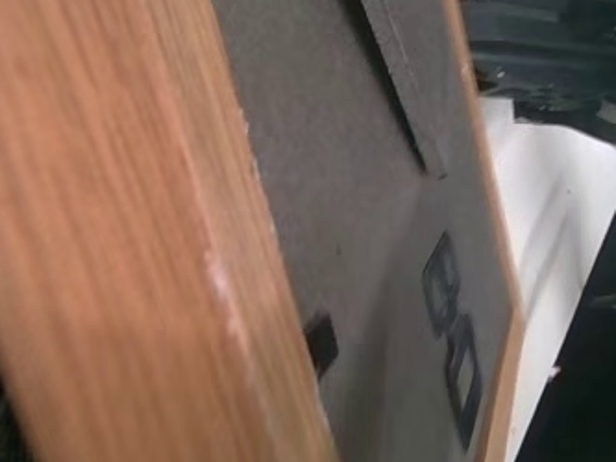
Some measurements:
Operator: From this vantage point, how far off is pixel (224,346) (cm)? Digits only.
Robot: 6.1
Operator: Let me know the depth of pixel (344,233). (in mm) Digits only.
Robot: 95
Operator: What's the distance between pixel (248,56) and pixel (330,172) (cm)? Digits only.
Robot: 2.1
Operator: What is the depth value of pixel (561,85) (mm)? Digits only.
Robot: 183
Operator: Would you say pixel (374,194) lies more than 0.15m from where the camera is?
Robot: No
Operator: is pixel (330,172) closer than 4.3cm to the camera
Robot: No
